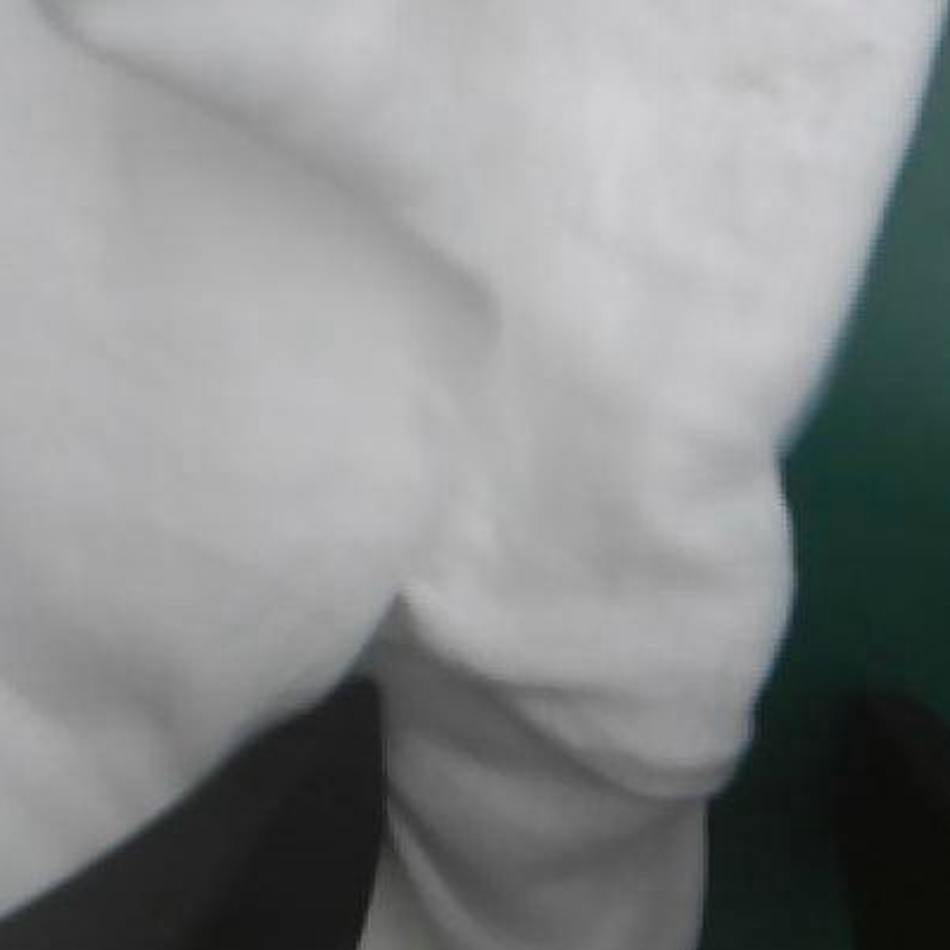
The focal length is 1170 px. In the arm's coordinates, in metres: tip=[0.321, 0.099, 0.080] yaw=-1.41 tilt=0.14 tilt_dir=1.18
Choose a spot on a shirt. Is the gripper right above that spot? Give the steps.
Shirt: at (580, 656)
Going straight down, the gripper lands at: (610, 763)
Gap right in the image ≈ -0.003 m
Gap up in the image ≈ 0.016 m
Image right, in the arm's axes = (cos(yaw), sin(yaw)) = (cos(-1.41), sin(-1.41)) = (0.160, -0.987)
Image up, in the arm's axes = (-sin(yaw), cos(yaw)) = (0.987, 0.160)
Move = gap right × image right + gap up × image up = -0.003 × (0.160, -0.987) + 0.016 × (0.987, 0.160) = (0.015, 0.006) m
Goal = tip + move = (0.321, 0.099) + (0.015, 0.006) = (0.336, 0.105) m
Distance to move = √(0.015² + 0.006²) = 0.016 m
Lined up (within 0.02 m)? 0.016 < 0.02, so yes
